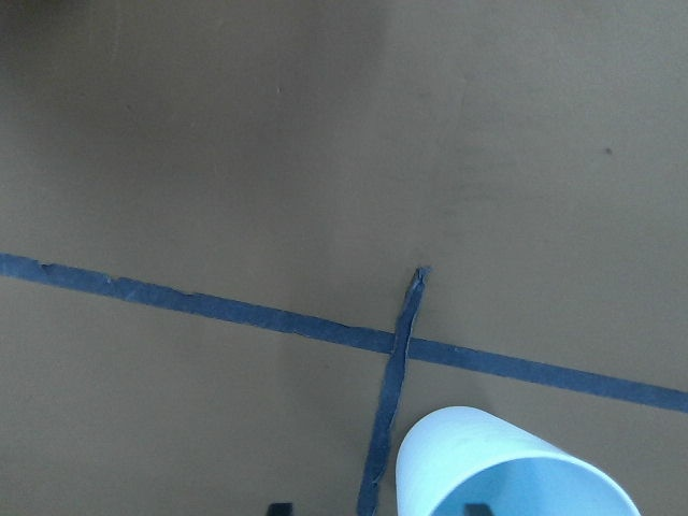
Query: Give me the depth of the point at column 409, row 229.
Result: ~22.9 cm
Query: Tell me the distance between the point at column 651, row 326 and the point at column 45, row 423.
Result: ~28.1 cm
Query: does the point at column 45, row 423 exceed 45 cm in distance from the camera
Answer yes or no.
Result: No
Query: Give me the depth of the point at column 651, row 326.
Result: ~23.5 cm
Query: How far into the scene is the point at column 317, row 157, counting from the camera?
Result: ~22.7 cm
Query: Could you work out the distance between the point at column 424, row 119 and the point at column 559, row 376?
Result: ~13.5 cm
Query: Quick check: how far is the point at column 317, row 157 from the point at column 409, row 229?
Result: ~5.3 cm
